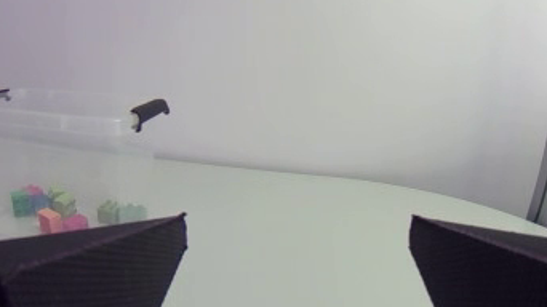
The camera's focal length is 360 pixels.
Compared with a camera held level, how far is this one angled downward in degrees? 16°.
